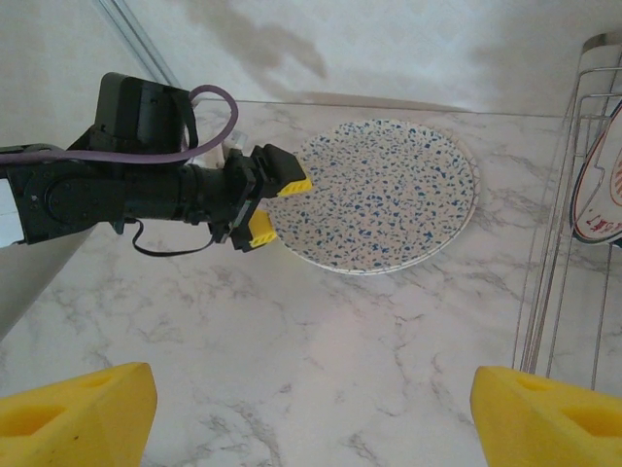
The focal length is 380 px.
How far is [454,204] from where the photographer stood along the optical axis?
1.412ft

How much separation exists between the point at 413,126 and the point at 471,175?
0.121 metres

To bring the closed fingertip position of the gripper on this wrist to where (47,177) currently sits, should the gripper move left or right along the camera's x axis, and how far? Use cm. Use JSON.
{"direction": "left", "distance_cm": 18.5}

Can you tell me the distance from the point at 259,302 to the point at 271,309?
0.071 feet

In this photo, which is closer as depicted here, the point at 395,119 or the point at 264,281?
the point at 264,281

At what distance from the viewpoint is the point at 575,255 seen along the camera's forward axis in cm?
37.4

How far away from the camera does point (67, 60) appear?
63.8 cm

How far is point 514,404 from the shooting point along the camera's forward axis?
0.075m

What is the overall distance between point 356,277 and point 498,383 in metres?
0.358

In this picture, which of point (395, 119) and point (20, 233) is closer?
point (20, 233)

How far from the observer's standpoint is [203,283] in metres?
0.508

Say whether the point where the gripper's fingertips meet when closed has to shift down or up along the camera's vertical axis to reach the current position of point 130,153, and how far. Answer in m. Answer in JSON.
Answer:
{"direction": "up", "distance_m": 0.103}

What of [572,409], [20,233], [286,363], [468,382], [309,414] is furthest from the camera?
[286,363]

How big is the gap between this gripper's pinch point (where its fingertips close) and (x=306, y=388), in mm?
314

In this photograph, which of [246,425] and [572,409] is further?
[246,425]

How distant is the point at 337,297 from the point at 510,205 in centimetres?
22.0

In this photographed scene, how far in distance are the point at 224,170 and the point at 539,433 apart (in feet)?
1.185

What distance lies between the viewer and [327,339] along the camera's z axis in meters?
0.407

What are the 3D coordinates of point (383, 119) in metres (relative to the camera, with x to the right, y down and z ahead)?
(0.104, -0.168, 0.546)

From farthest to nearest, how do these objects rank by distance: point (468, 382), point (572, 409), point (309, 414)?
point (309, 414), point (468, 382), point (572, 409)

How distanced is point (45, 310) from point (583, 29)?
0.781 m

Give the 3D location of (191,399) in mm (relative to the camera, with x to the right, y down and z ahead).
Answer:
(-131, 179, 418)

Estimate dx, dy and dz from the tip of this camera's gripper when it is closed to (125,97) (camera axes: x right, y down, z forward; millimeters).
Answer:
(-145, -145, 204)

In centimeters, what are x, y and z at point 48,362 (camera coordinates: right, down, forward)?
(-35.9, 17.1, 51.7)

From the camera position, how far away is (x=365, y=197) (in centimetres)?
48.0

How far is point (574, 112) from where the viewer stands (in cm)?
45.5

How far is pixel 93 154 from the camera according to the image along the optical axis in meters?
0.285
